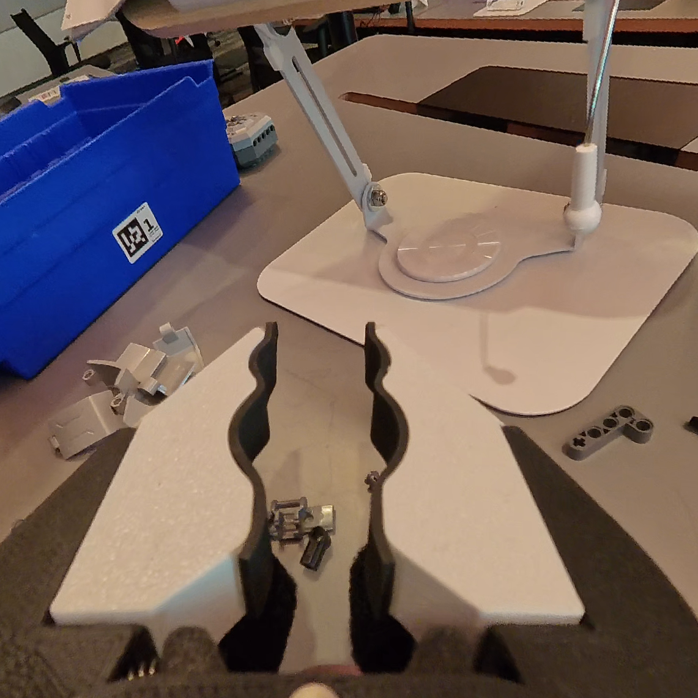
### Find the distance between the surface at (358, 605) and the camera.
0.178 metres

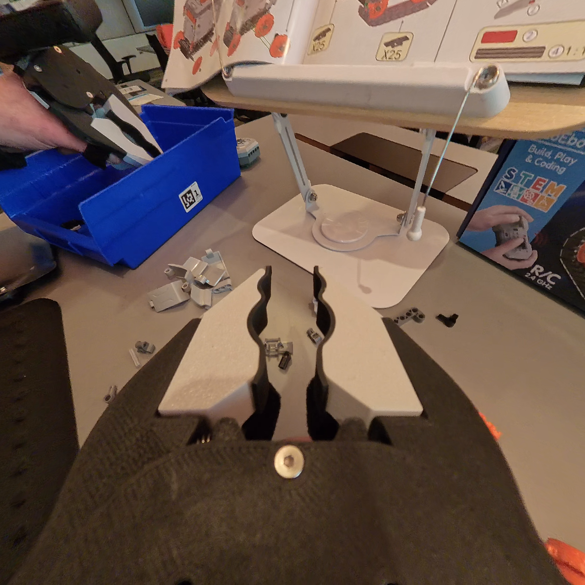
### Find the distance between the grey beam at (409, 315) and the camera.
0.243 metres

